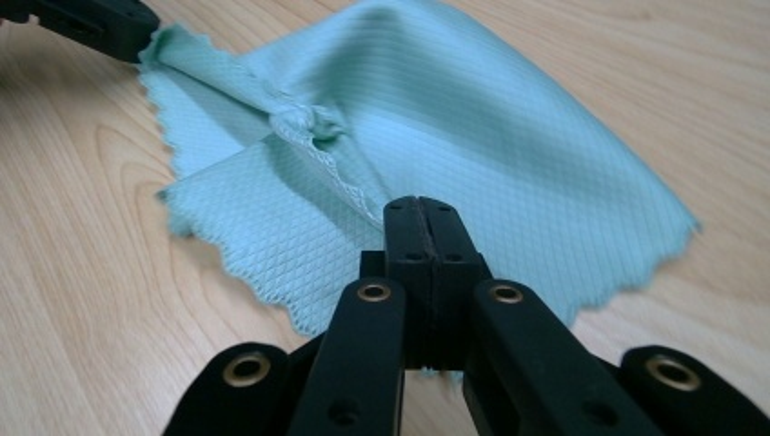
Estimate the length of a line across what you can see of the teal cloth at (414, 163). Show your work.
Real size ≈ 16.4 cm
Edges: (177, 174), (634, 154)
Size in pixels = √((634 - 177)² + (174 - 154)²) = 457 px
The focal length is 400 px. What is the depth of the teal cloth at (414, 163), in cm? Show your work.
Depth = focal length · real size / size in pixels = 400 · 16.4 / 457 = 14.4 cm
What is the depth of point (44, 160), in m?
0.167
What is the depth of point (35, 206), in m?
0.154
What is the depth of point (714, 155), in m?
0.144
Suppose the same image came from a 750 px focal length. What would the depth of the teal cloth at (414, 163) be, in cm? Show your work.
Depth = focal length · real size / size in pixels = 750 · 16.4 / 457 = 26.9 cm
